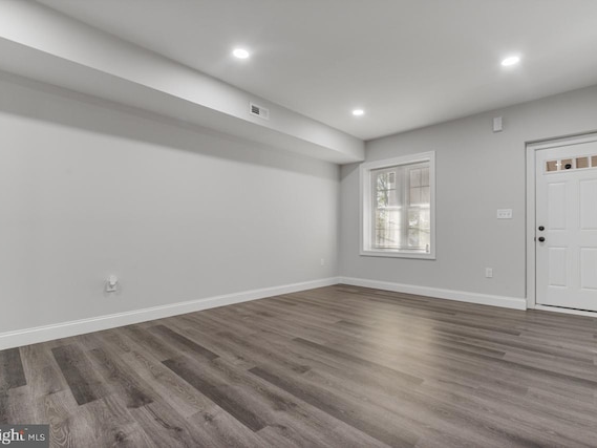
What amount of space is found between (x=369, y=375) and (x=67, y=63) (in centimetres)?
333

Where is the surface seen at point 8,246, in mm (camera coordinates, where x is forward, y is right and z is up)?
(2813, -2443, -186)

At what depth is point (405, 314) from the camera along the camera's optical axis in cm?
370

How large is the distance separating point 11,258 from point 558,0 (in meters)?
4.78

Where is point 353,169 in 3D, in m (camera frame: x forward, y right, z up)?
(5.93, 1.04, 1.02)

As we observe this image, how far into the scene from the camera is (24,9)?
7.96ft

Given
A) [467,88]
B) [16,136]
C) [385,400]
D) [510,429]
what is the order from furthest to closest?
[467,88] → [16,136] → [385,400] → [510,429]

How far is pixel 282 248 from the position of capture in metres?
5.06

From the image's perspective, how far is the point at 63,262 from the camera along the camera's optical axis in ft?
10.1

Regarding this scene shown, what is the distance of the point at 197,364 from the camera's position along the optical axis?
2353 mm

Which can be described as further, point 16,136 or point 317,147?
point 317,147

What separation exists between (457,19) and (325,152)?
2.92 metres

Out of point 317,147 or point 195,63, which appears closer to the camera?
point 195,63

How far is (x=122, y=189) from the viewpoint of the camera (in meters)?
3.45

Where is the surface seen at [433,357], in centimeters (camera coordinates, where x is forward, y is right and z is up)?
(240, 104, -102)

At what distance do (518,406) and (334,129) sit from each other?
4.29m

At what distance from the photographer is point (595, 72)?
3203 millimetres

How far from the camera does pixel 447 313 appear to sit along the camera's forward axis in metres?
3.73

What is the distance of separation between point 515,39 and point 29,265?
468 cm

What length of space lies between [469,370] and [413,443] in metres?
0.98

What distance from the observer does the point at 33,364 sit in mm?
2419

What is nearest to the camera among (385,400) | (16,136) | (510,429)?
(510,429)

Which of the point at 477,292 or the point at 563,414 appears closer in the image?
the point at 563,414
